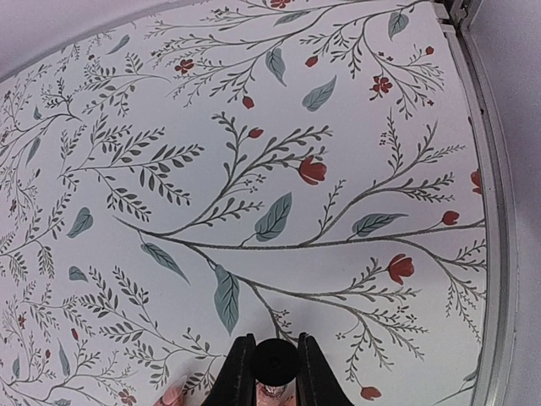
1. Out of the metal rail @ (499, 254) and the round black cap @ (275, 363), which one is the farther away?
metal rail
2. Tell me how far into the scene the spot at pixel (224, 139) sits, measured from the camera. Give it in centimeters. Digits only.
17.7
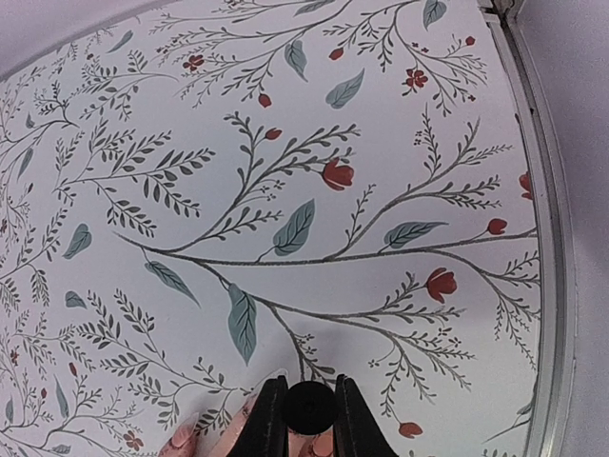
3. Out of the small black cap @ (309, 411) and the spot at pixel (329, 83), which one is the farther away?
spot at pixel (329, 83)
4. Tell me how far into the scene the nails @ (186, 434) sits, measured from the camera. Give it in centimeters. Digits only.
13.5
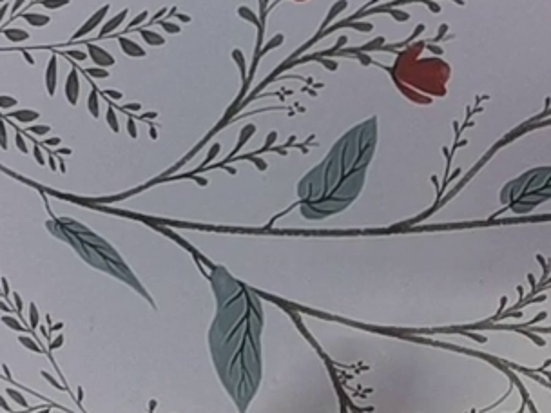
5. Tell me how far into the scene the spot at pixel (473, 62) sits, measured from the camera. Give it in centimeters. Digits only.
16.0
